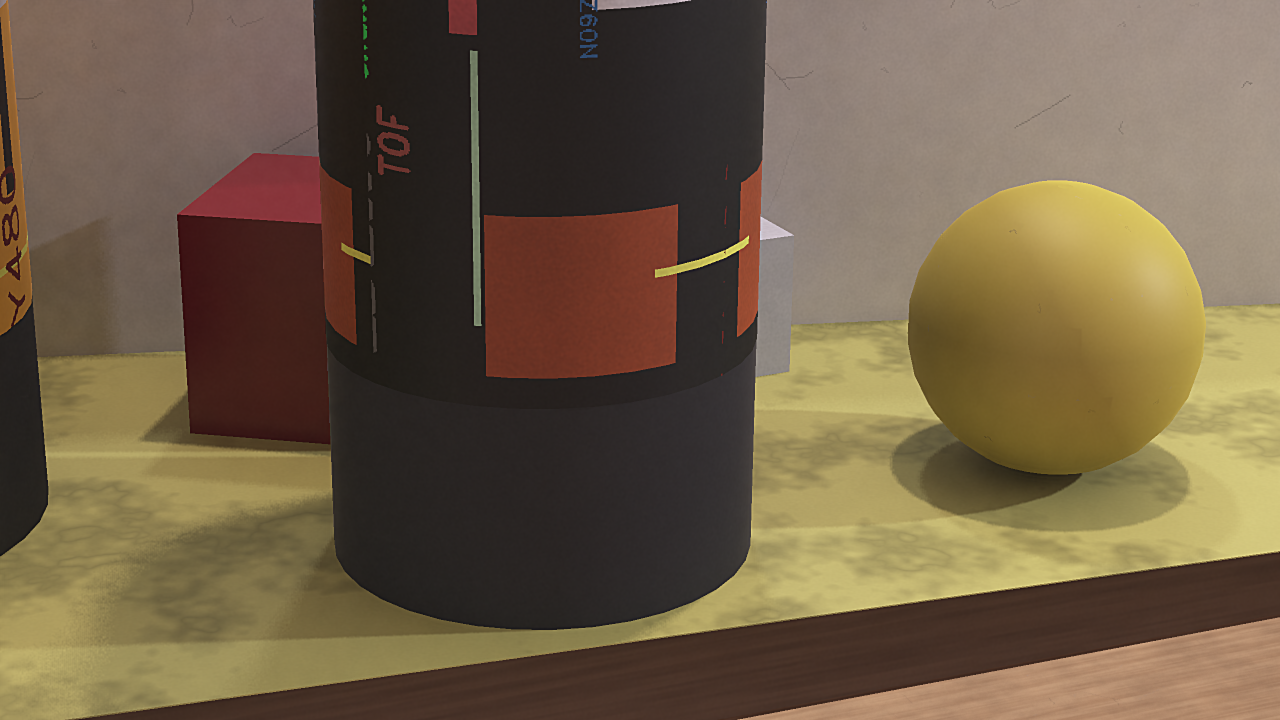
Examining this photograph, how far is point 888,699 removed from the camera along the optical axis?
77.00 inches

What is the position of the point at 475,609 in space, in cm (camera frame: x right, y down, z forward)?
(-2.8, 4.2, 39.7)

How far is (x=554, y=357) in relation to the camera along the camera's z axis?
38.0 centimetres

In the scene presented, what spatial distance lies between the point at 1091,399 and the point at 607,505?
9.8 centimetres

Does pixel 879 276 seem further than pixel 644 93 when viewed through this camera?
Yes

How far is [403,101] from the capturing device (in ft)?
1.219

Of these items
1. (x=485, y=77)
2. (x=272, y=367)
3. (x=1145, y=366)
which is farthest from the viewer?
(x=272, y=367)

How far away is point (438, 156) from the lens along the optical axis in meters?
0.372

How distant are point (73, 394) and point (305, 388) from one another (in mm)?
60

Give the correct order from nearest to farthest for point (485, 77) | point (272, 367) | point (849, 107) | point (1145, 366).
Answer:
point (485, 77) < point (1145, 366) < point (272, 367) < point (849, 107)

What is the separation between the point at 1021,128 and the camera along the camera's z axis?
0.535 meters

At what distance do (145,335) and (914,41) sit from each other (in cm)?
18.2

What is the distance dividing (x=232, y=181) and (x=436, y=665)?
0.140 meters

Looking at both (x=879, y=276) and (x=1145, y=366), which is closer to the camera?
(x=1145, y=366)

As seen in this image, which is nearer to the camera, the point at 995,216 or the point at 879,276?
the point at 995,216

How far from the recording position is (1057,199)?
17.40 inches

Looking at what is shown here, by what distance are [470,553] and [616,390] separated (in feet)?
0.124

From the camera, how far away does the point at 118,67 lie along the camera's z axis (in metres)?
0.499

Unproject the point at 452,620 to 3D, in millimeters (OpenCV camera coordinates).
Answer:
(-32, 44, 400)

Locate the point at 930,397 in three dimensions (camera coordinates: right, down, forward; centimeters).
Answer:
(5.6, 0.7, 45.3)

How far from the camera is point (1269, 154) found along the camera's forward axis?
1.793 feet

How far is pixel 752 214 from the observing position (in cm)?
39.9

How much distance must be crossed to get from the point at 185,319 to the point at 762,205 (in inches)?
5.36
